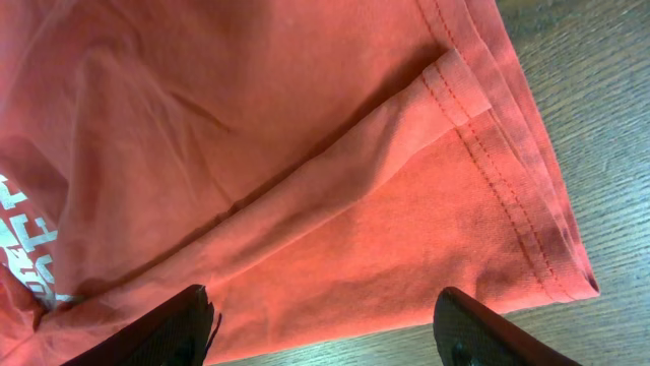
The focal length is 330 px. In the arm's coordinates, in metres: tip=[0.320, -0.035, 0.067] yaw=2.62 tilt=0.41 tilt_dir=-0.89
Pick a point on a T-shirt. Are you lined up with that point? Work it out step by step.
T-shirt: at (282, 151)
Going straight down, the gripper lands at: (380, 214)
Error right in the image ~ -0.054 m
Error up in the image ~ 0.027 m
Image right, in the arm's axes = (cos(yaw), sin(yaw)) = (cos(2.62), sin(2.62)) = (-0.867, 0.498)
Image up, in the arm's axes = (-sin(yaw), cos(yaw)) = (-0.498, -0.867)
Move = error right * image right + error up * image up = -0.054 * (-0.867, 0.498) + 0.027 * (-0.498, -0.867) = (0.033, -0.050) m
Goal = tip + move = (0.320, -0.035) + (0.033, -0.050) = (0.353, -0.085) m
Length of the move = sqrt(0.033**2 + (-0.050)**2) = 0.060 m
Lined up (within 0.02 m)? 0.060 >= 0.02, so no
